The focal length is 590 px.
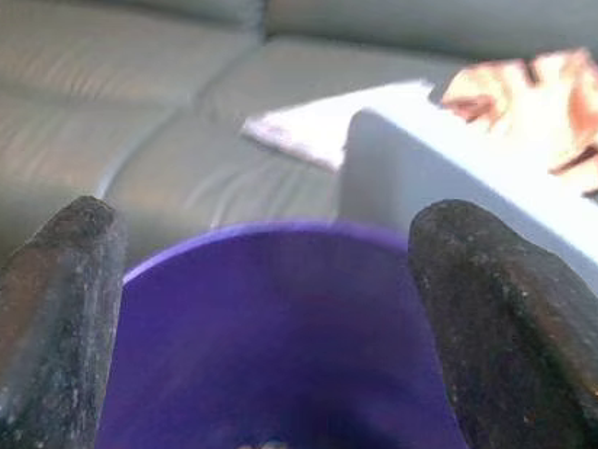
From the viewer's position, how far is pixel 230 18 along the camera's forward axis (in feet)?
3.114

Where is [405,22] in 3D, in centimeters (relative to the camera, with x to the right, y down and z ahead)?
(15.5, -29.6, 86.8)

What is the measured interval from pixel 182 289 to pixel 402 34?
2.099 ft

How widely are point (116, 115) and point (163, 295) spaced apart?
0.454 m

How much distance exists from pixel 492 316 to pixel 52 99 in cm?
81.3

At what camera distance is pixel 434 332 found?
0.098 metres

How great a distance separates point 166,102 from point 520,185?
55.8 cm

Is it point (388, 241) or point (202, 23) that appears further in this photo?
point (202, 23)

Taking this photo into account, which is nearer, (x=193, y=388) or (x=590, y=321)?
(x=590, y=321)

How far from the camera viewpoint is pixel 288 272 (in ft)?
1.287

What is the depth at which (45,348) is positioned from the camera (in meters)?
0.060

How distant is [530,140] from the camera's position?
2.273 feet

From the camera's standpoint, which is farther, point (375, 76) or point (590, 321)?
point (375, 76)

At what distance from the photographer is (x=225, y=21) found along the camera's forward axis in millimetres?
952

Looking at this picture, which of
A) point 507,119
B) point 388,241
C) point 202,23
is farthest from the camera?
point 202,23

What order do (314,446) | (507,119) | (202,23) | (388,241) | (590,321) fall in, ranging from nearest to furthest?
(590,321) < (388,241) < (314,446) < (507,119) < (202,23)

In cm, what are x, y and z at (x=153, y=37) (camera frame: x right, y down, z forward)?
(-23.2, -29.8, 90.4)

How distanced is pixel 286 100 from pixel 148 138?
192mm

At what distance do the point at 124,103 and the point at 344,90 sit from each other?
0.300m

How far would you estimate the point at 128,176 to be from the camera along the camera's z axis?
665 mm

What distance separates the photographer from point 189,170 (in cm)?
66.8

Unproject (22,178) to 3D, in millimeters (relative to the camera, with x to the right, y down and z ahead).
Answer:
(-333, -55, 676)

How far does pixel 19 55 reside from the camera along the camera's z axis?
85.5cm
